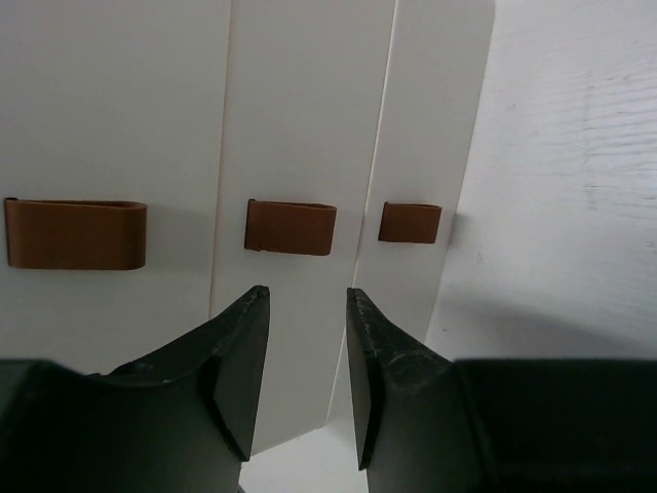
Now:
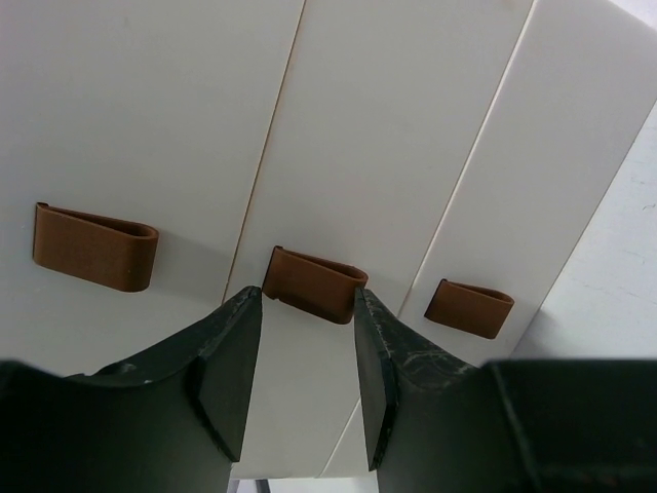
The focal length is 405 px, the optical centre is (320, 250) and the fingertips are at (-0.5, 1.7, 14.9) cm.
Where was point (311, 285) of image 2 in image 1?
[290, 226]
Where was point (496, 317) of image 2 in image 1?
[431, 224]
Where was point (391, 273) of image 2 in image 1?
[347, 205]
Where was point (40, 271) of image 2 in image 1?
[23, 274]
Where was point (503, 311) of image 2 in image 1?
[435, 217]
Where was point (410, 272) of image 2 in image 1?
[360, 201]
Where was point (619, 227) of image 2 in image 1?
[495, 128]
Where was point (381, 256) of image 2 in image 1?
[337, 191]
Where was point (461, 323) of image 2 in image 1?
[407, 236]
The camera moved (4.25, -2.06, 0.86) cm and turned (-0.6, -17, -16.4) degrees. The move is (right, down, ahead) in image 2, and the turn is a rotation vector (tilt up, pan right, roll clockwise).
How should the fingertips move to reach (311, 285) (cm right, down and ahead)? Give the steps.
In image 1: (290, 226)
Lens distortion: small
Corrected for the turn = (290, 226) rotated by (0.6, 17, 16.4) degrees = (419, 231)
Parallax in x = 419 - 311 = 108 px
Pixels from centre = 419 - 320 = 99 px
Depth = (focal length * move right - pixels from centre * move ahead) / parallax = (405 * 4.25 - 99 * 0.86) / 108 = (1721.25 - 85.14) / 108 = 1636.11 / 108 = 15.1 cm
Right of the camera = (x - centre x) * depth / focal length = (311 - 320) * 15.1 / 405 = -0.3 cm
Down from the camera = (y - centre y) * depth / focal length = (285 - 250) * 15.1 / 405 = 1.3 cm
Offset = (right, down, depth) - fingertips = (-0.3, 1.3, 15.1) - (-0.5, 1.7, 14.9) = (0.2, -0.4, 0.2) cm
Between the fingers? yes
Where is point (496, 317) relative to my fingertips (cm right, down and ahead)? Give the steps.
In image 1: (431, 224)
Lens distortion: small
Corrected for the turn = (431, 224) rotated by (0.6, 17, 16.4) degrees = (579, 272)
Parallax in x = 579 - 496 = 83 px
Pixels from centre = 579 - 320 = 259 px
Depth = (focal length * move right - pixels from centre * move ahead) / parallax = (405 * 4.25 - 259 * 0.86) / 83 = (1721.25 - 222.74) / 83 = 1498.51 / 83 = 18.1 cm
Right of the camera = (x - centre x) * depth / focal length = (496 - 320) * 18.1 / 405 = 7.9 cm
Down from the camera = (y - centre y) * depth / focal length = (317 - 250) * 18.1 / 405 = 3.0 cm
Offset = (right, down, depth) - fingertips = (7.9, 3.0, 18.1) - (-0.5, 1.7, 14.9) = (8.4, 1.3, 3.2) cm
Between the fingers? no
